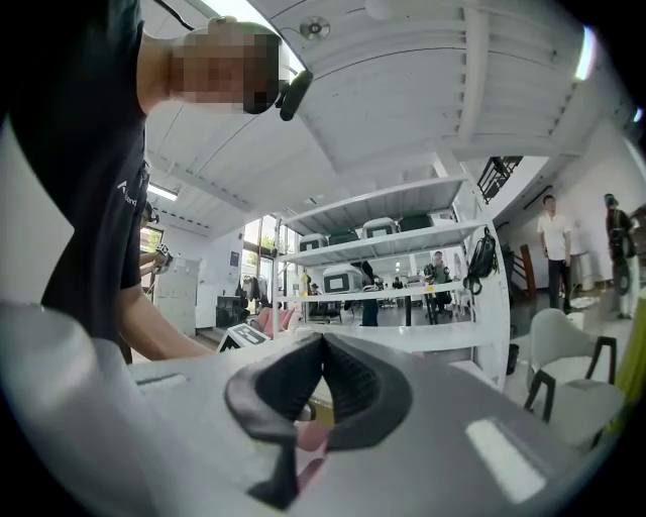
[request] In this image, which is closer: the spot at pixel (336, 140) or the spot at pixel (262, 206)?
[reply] That's the spot at pixel (336, 140).
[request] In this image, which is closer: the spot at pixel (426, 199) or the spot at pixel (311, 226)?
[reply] That's the spot at pixel (426, 199).
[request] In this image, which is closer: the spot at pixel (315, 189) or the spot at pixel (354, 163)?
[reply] That's the spot at pixel (354, 163).
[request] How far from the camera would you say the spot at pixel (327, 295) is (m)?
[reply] That's 1.11 m.
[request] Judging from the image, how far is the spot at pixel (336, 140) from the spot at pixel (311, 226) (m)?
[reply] About 1.04 m, straight-line.
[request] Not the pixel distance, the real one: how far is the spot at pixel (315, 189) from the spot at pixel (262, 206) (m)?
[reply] About 1.05 m apart.
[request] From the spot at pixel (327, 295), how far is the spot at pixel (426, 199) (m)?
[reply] 1.18 m
